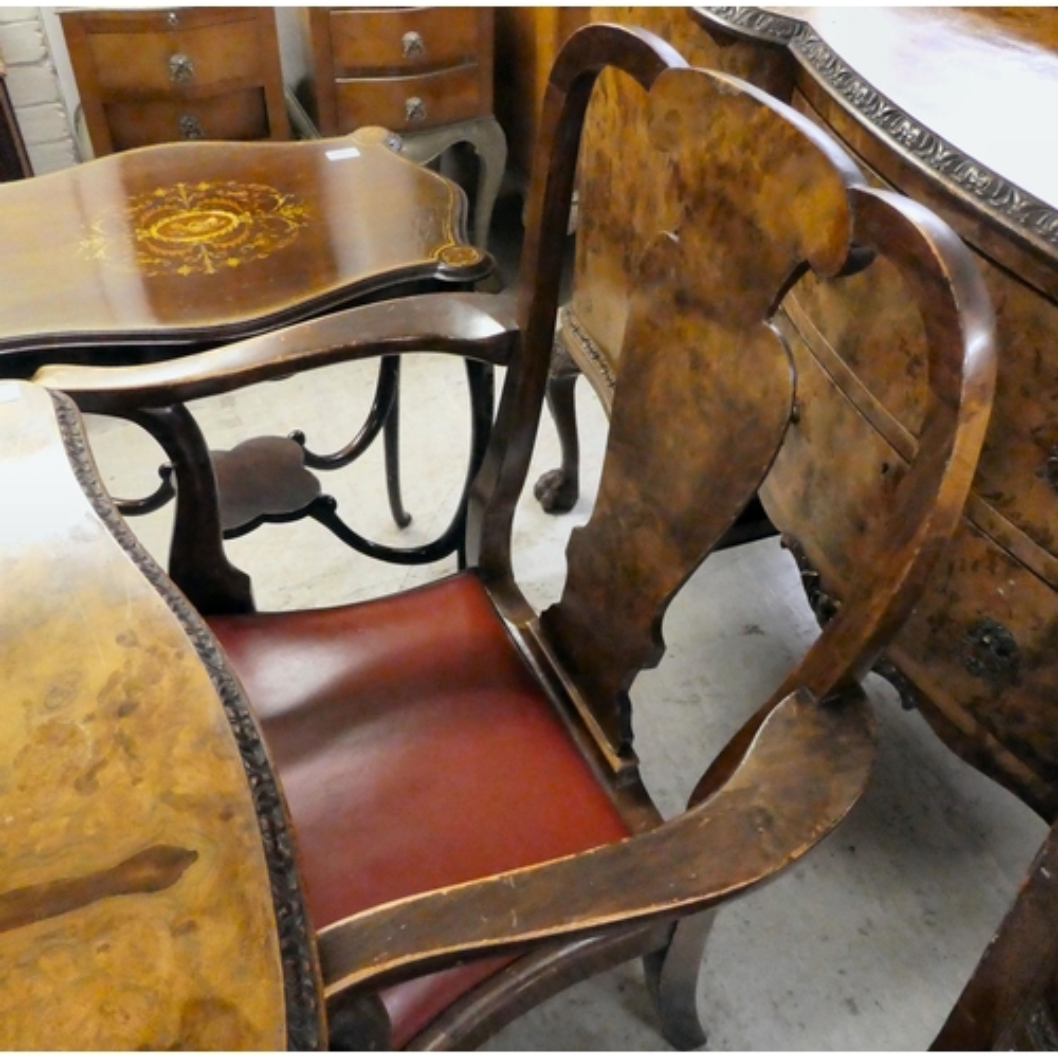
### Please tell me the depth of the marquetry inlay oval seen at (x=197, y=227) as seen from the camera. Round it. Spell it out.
one hundred seventy-seven centimetres

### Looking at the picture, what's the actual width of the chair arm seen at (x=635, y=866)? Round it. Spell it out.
seven centimetres

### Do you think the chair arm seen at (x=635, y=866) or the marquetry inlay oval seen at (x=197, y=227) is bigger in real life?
the chair arm

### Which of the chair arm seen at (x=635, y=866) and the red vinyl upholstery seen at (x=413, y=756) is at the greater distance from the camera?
the red vinyl upholstery

